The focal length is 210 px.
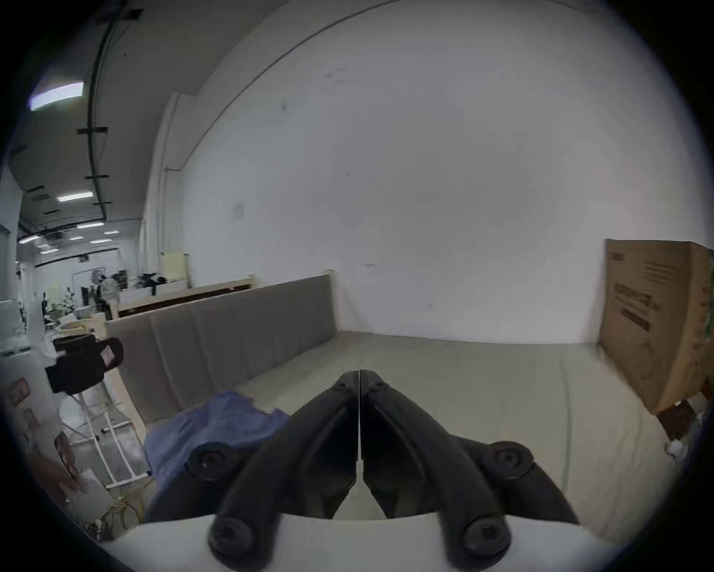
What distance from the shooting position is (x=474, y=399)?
51.4 cm

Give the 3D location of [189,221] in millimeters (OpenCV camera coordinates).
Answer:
(-2809, -1090, 2719)

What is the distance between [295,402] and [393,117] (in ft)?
4.62

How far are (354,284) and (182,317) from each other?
901 mm

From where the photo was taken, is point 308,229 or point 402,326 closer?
point 402,326

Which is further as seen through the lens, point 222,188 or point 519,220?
point 222,188

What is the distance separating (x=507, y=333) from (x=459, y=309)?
275 mm

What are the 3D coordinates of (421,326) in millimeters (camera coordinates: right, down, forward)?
(337, 209, 1053)

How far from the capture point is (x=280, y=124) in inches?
53.37

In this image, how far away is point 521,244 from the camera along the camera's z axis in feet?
2.43

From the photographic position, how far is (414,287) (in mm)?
1047

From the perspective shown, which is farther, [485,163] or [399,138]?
[399,138]

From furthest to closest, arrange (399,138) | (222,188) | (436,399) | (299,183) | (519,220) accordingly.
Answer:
(222,188), (299,183), (399,138), (519,220), (436,399)

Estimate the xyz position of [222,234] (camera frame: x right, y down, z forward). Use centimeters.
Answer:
(-149.4, -58.2, 200.9)

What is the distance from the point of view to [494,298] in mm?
843

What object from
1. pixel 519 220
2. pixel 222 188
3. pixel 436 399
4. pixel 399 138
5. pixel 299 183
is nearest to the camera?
pixel 436 399

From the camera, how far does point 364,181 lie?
3.552ft

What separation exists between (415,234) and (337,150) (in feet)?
2.38

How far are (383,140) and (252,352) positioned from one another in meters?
1.23

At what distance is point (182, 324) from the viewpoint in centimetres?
54.2

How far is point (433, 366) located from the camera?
0.76 m

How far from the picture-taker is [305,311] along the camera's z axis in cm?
105.3

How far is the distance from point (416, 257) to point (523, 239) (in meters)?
0.53
